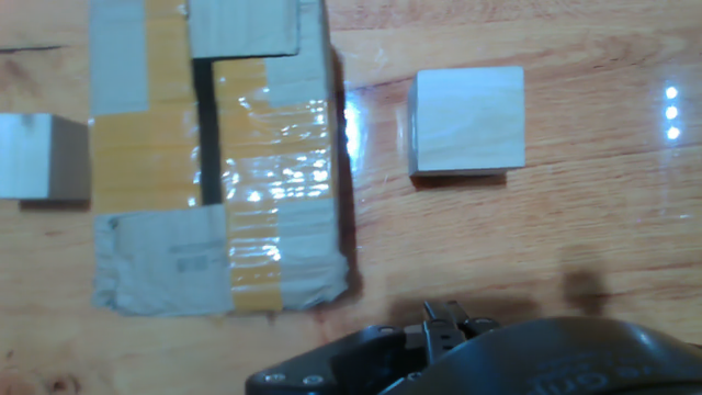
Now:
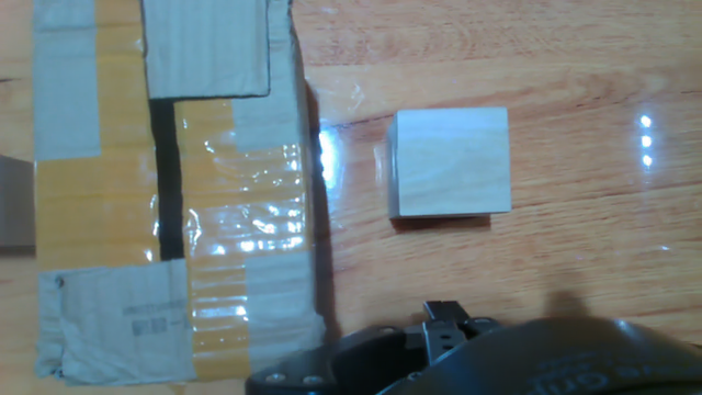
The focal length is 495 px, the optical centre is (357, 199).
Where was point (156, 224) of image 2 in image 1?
[197, 173]
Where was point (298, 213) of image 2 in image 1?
[324, 163]
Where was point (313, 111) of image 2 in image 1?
[338, 73]
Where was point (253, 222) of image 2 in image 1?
[284, 171]
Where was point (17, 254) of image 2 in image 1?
[71, 207]
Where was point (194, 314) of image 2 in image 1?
[232, 253]
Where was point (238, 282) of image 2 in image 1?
[270, 225]
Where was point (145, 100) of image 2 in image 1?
[187, 60]
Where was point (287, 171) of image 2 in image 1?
[315, 125]
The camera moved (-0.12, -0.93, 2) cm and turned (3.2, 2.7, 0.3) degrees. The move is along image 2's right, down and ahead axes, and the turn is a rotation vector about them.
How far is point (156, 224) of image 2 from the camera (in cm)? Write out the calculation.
In image 1: (197, 173)
Lens distortion: small
With the camera's turn undone = (197, 173) rotated by (-3.2, -2.7, -0.3) degrees = (171, 201)
Shift in y = 201 - 224 = -23 px
Pixels from centre = 201 - 199 = 2 px
Depth = (focal length · move down - pixels from centre · move ahead) / shift = (495 · (-0.93) - 2 · 2) / (-23) = (-460.35 - 4) / (-23) = -464.35 / (-23) = 20.2 cm
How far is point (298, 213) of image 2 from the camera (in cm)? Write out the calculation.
In image 1: (324, 163)
Lens distortion: small
With the camera's turn undone = (324, 163) rotated by (-3.2, -2.7, -0.3) degrees = (300, 191)
Shift in y = 191 - 213 = -22 px
Pixels from centre = 191 - 199 = -8 px
Depth = (focal length · move down - pixels from centre · move ahead) / shift = (495 · (-0.93) - (-8) · 2) / (-22) = (-460.35 - (-16)) / (-22) = -444.35 / (-22) = 20.2 cm
